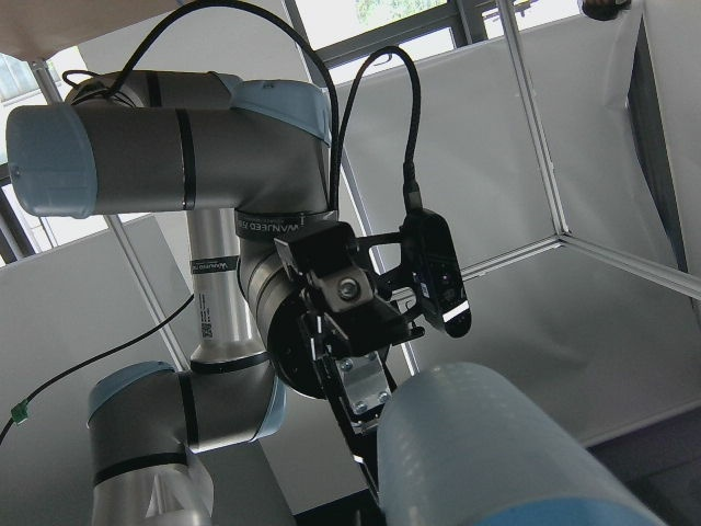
In this picture, how far from the camera is the surface at (283, 213)?
0.40 meters
Quick one: depth of the surface at (585, 354)?
2.99 meters
How far from the camera would you say the surface at (665, 138) is?
2.82 meters
